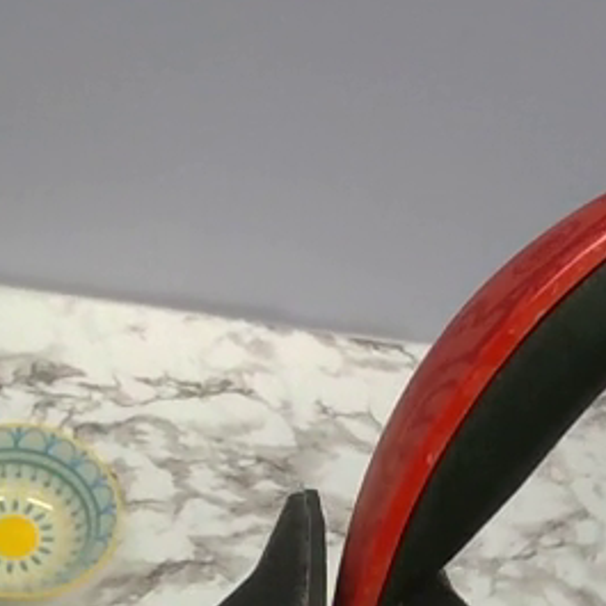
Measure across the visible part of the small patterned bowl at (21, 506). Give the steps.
Physical size: about 11.4 cm
Opposite edges: (19, 426), (19, 600)
Apparent size = 600 - 426 = 174 px
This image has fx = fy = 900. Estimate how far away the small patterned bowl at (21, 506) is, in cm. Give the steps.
Distance from the camera = focal length * physical size / apparent size = 900 * 11.4 / 174 = 59.0 cm
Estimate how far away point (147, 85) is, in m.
0.58
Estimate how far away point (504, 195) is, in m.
0.76
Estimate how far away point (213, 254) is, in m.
0.74
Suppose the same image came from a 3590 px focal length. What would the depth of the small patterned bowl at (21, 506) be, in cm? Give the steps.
Distance from the camera = focal length * physical size / apparent size = 3590 * 11.4 / 174 = 235.2 cm
